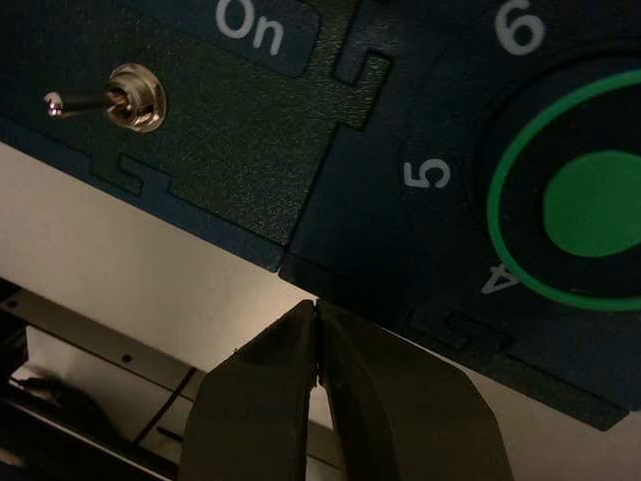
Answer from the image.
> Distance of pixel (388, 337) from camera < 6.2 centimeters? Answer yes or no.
no
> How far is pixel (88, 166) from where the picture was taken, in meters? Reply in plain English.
Relative to the camera, pixel (88, 166) sits at a depth of 0.125 meters.
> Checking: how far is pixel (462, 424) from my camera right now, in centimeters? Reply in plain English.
Measured from the camera, pixel (462, 424) is 7.2 centimeters away.
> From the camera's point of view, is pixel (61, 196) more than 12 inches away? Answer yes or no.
no
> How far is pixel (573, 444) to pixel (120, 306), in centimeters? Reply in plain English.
The straight-line distance between pixel (573, 444) and pixel (120, 306) is 28.2 centimeters.
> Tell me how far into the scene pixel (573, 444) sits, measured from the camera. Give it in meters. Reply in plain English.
From where the picture was taken, pixel (573, 444) is about 0.242 meters away.
